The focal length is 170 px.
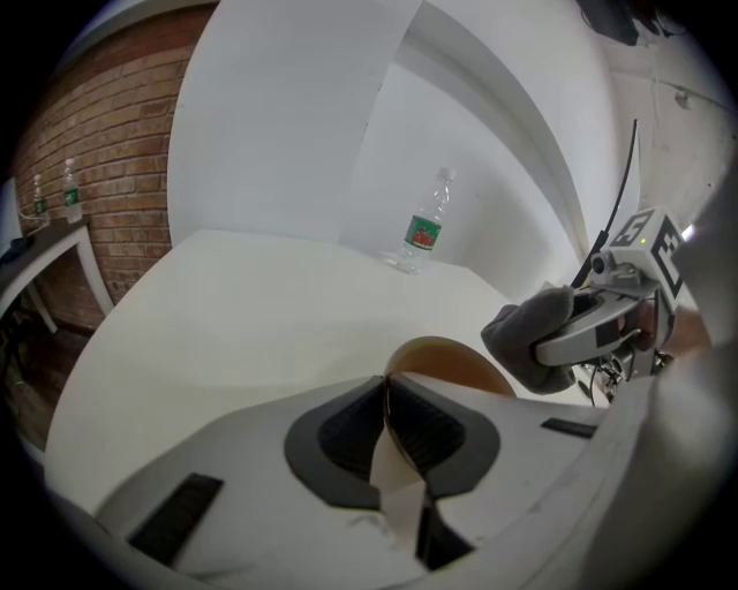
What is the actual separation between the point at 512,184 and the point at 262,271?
3.531 feet

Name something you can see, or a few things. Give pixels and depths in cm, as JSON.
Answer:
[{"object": "bowl", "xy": [450, 362], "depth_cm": 14.2}]

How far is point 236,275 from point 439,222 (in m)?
0.365

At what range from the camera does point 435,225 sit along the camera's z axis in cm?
32.3

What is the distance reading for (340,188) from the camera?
1.083 ft

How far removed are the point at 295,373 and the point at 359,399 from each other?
0.084 metres

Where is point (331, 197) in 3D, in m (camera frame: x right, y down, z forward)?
(-0.094, -0.201, 0.336)

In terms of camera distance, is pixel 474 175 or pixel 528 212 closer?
pixel 474 175

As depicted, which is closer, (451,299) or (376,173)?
(451,299)

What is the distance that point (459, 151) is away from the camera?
1.624 ft

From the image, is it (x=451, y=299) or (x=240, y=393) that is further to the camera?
(x=451, y=299)

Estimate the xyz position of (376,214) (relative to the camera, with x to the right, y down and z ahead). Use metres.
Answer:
(0.002, -0.259, 0.551)

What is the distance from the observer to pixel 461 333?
255 millimetres

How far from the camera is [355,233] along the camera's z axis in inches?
22.20

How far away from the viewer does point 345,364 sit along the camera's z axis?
155 mm

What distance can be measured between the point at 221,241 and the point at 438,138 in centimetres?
68.2

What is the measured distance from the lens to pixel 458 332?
25.4 cm

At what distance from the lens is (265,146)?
0.233 m
